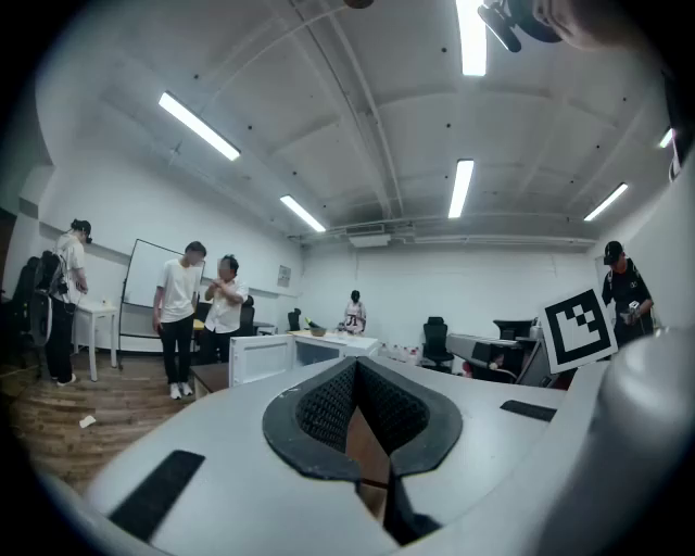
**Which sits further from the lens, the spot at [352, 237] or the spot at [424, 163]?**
The spot at [352, 237]

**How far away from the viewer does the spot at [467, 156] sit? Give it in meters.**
2.1 meters

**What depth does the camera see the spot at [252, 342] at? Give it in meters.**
0.7 meters

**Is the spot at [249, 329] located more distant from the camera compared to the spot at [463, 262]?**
No

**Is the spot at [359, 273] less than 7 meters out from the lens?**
Yes

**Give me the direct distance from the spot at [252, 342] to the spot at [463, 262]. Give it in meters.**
4.2 meters

